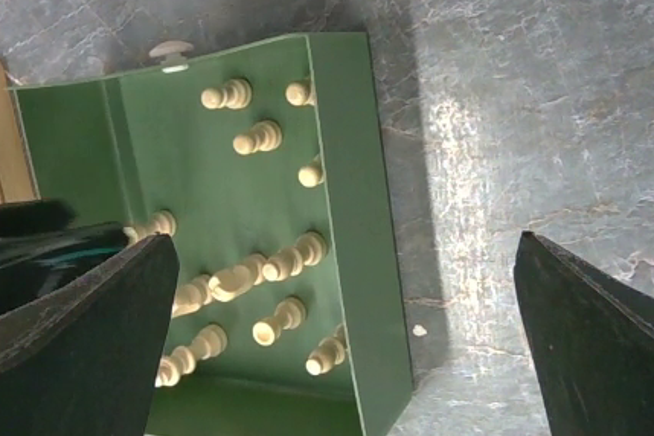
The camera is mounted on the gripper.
> Drag the green tray at x=133, y=156 horizontally toward the nearest side edge of the frame. Which of its sides is at the back, left or right?
right
> Would the green tray at x=133, y=156 get closer to the centre if the camera's view shifted right?
no
